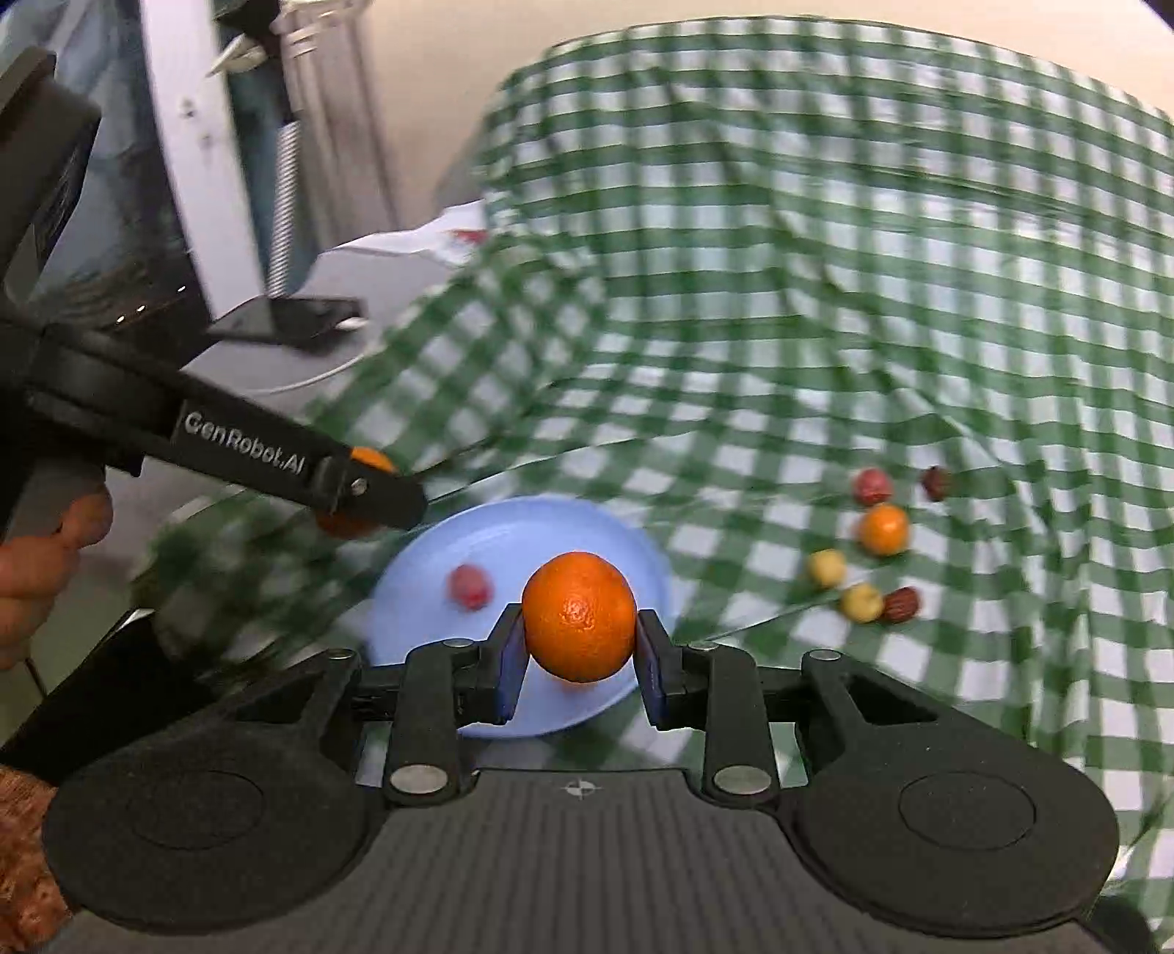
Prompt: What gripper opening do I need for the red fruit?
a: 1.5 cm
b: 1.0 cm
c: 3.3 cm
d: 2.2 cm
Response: c

